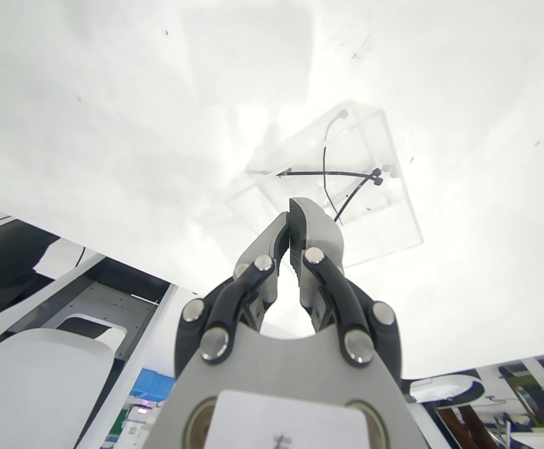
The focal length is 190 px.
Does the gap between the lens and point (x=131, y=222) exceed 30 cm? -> Nope
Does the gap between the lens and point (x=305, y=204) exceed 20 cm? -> Nope
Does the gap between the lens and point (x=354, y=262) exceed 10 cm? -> Yep
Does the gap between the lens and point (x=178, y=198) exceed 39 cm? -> Nope
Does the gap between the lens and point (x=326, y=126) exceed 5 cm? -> Yep
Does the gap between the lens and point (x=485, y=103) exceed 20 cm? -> Nope
